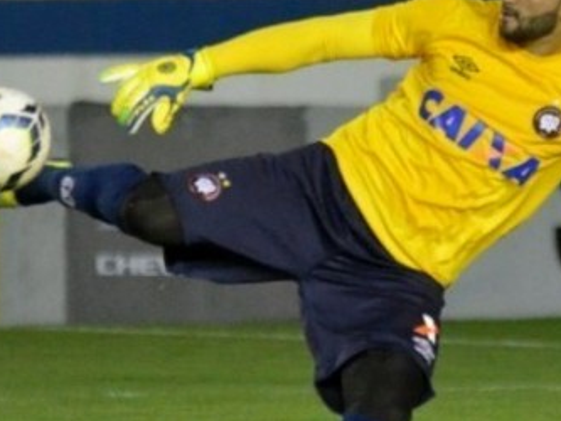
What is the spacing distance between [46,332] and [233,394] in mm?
7178

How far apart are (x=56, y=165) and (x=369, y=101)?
28.3 meters

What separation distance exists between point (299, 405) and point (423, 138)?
488 inches

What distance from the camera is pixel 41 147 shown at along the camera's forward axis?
17921 millimetres

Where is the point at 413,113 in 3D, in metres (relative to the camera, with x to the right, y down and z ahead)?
(0.36, -0.26, 17.61)

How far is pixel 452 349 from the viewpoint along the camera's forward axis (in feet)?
120

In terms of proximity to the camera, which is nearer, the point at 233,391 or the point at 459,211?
the point at 459,211

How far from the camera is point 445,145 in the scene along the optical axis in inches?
685

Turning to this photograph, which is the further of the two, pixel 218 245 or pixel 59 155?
pixel 59 155

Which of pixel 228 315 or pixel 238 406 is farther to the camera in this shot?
pixel 228 315

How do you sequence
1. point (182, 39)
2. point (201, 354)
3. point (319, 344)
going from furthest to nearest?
1. point (182, 39)
2. point (201, 354)
3. point (319, 344)

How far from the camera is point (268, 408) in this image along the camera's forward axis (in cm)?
2952

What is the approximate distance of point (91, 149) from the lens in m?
39.0

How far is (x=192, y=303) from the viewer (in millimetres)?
39233

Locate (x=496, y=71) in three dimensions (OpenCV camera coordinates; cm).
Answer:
(58, -38, 1759)

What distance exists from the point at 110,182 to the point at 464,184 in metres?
0.95

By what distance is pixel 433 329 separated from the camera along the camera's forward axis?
17.2 m

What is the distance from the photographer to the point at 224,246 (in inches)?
685

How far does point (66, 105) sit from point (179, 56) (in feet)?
71.3

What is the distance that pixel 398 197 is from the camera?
17.5 m

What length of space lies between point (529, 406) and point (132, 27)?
1935cm

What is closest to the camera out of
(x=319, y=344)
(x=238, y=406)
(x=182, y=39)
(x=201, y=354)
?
(x=319, y=344)

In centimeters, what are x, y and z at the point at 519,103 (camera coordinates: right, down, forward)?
(64, -29, 1752)
